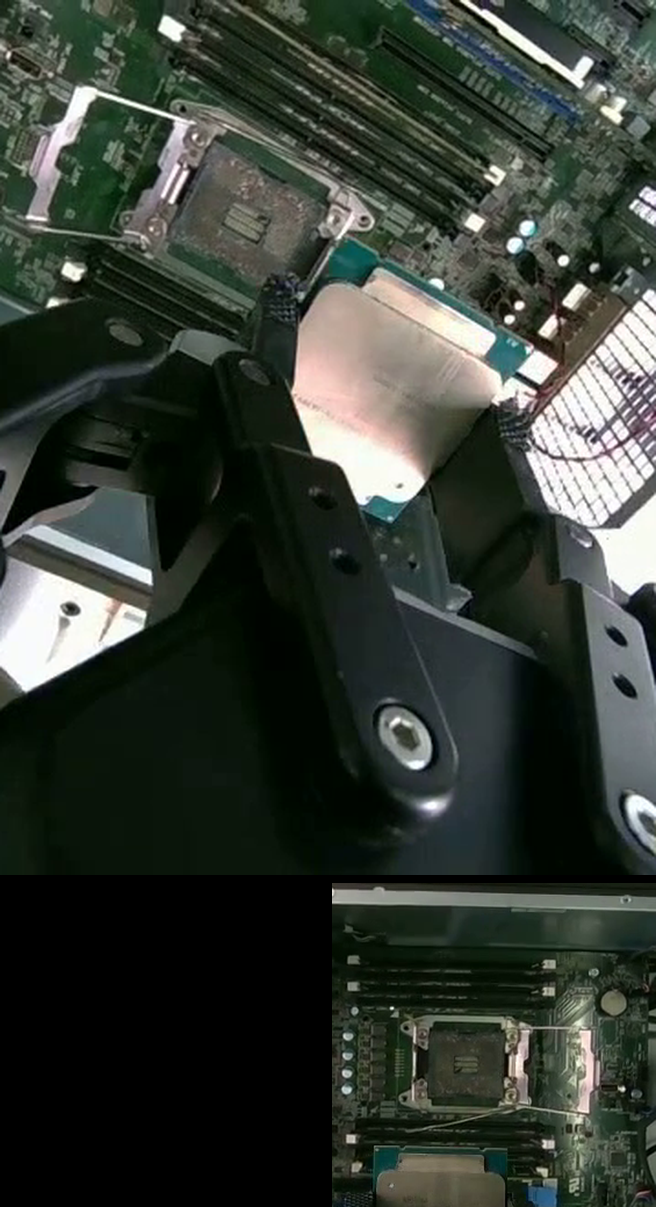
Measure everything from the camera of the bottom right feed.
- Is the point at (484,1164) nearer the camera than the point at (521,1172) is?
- Yes.
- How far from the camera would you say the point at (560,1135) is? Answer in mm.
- Approximately 376 mm.
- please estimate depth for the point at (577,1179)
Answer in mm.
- Approximately 381 mm.
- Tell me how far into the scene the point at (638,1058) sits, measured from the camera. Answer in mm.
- Approximately 387 mm.
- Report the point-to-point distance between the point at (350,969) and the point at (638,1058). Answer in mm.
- Approximately 234 mm.
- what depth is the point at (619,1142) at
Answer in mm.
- Approximately 386 mm.
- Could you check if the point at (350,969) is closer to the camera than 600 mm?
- Yes.
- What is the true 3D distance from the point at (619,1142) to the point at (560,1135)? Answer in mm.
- Approximately 48 mm.
